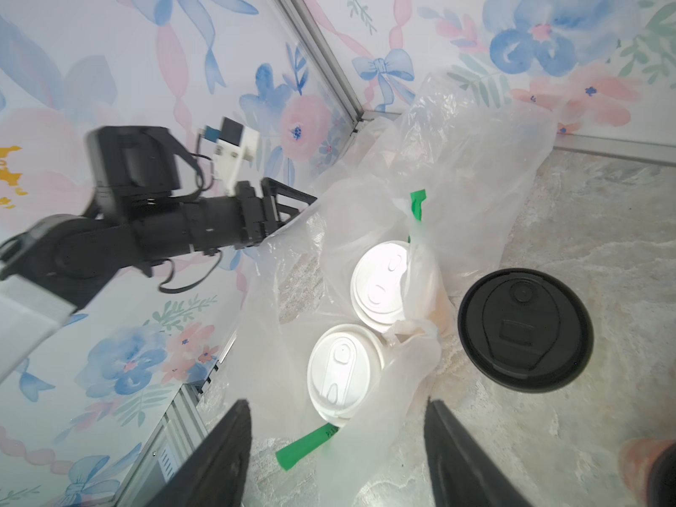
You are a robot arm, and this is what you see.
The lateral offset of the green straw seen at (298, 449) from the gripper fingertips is 1.5 in left.
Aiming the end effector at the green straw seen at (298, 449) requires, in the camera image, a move down.
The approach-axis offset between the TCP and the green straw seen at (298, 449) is 2.9 in.
